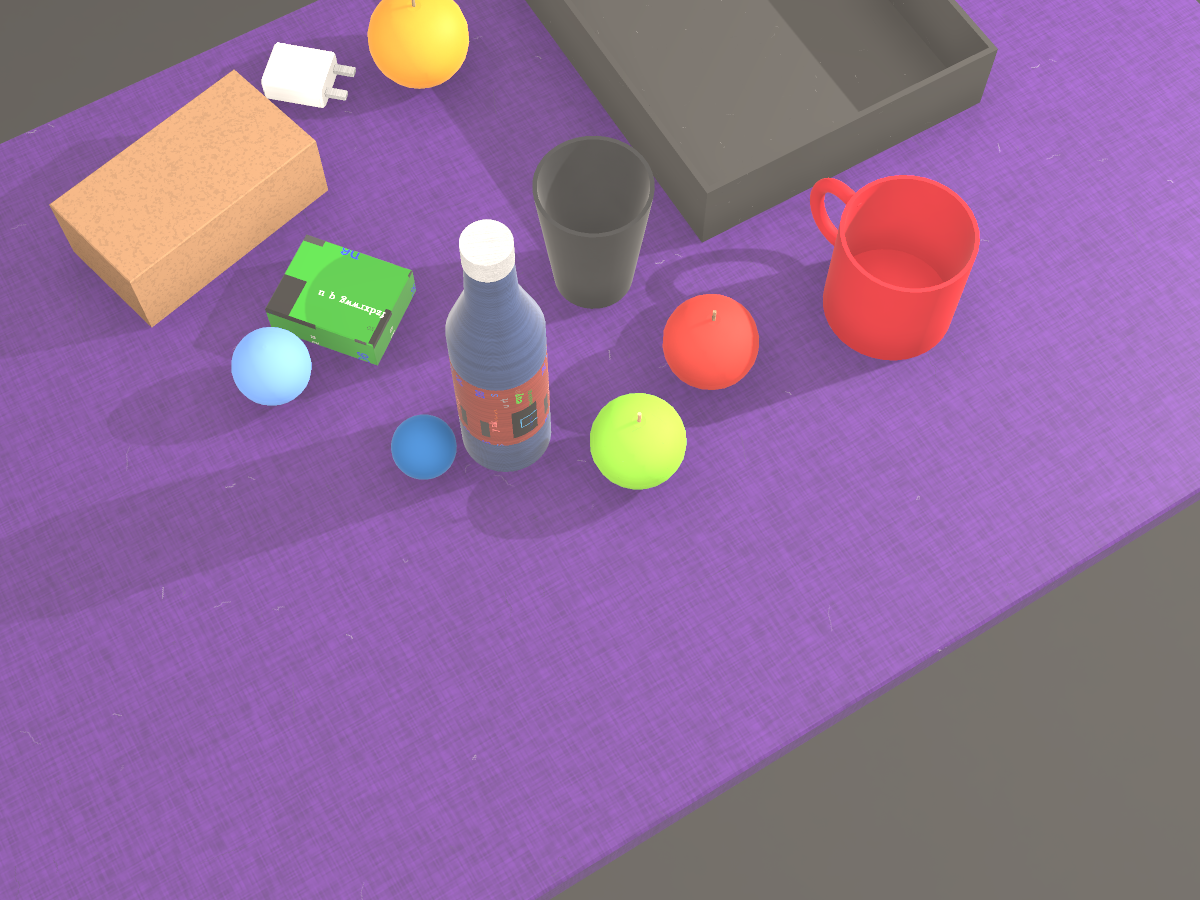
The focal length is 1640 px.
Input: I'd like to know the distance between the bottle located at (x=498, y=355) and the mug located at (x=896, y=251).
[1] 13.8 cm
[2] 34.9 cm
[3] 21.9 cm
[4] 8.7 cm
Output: [2] 34.9 cm
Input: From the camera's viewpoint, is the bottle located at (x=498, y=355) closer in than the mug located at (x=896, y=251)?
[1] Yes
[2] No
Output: [1] Yes
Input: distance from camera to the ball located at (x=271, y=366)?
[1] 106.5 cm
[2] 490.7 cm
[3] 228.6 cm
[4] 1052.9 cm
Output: [1] 106.5 cm
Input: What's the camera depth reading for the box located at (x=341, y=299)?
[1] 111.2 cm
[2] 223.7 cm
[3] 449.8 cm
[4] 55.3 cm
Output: [1] 111.2 cm
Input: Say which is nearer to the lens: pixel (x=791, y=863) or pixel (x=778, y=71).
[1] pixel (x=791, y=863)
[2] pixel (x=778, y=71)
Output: [2] pixel (x=778, y=71)
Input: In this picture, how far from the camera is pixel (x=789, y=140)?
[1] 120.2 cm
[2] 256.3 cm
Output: [1] 120.2 cm
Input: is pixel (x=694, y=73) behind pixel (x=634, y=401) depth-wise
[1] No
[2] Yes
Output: [2] Yes
